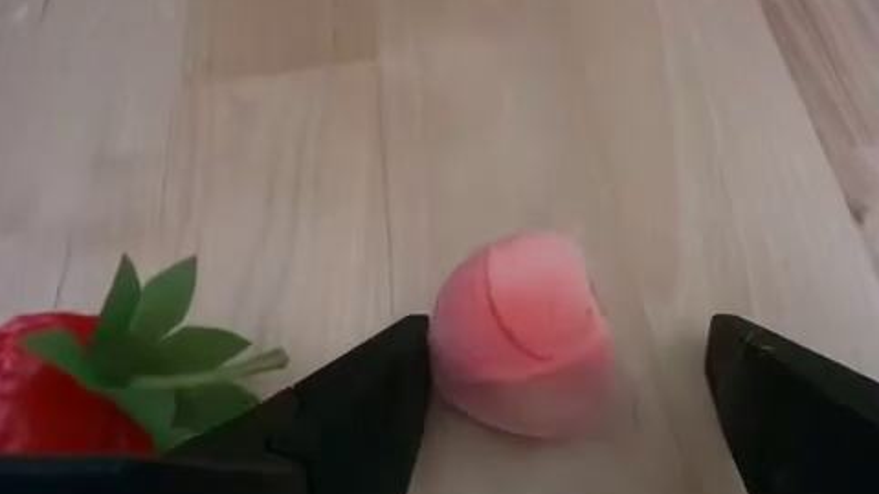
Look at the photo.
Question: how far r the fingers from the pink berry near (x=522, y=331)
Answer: Around 29 mm, I'd say.

